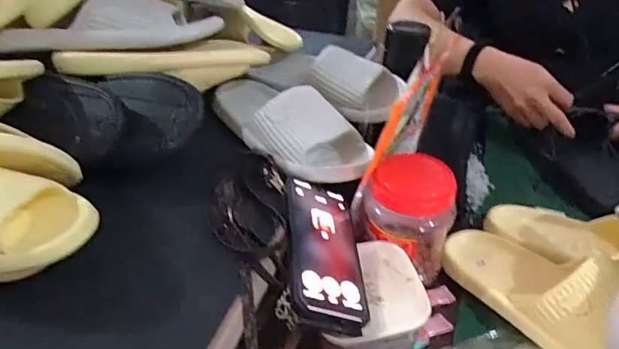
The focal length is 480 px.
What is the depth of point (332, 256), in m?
0.465
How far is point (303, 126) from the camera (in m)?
0.550
